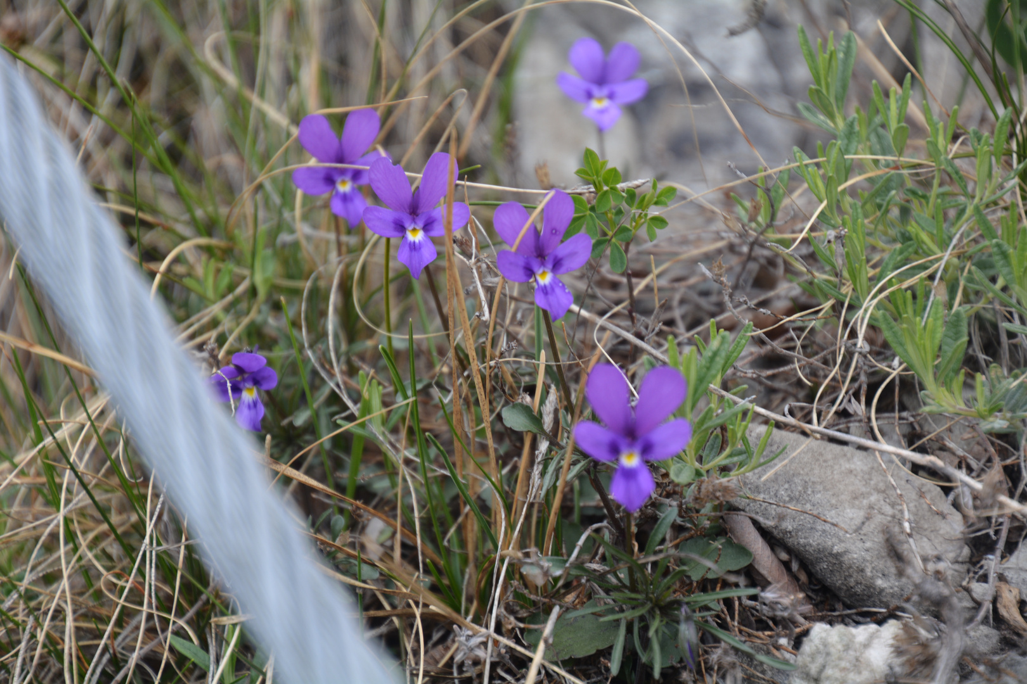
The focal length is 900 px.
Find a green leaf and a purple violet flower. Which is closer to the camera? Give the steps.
Green leaf: pixel (465, 493), depth ~ 23.0 cm
Purple violet flower: pixel (634, 428), depth ~ 19.4 cm
Depths: 19.4 < 23.0
Closer to the camera: purple violet flower
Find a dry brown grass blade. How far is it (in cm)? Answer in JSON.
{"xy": [569, 447], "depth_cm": 21.2}
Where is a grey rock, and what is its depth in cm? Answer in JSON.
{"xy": [854, 512], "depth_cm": 23.4}
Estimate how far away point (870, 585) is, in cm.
22.5
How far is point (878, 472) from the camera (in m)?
0.24
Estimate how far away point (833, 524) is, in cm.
23.1
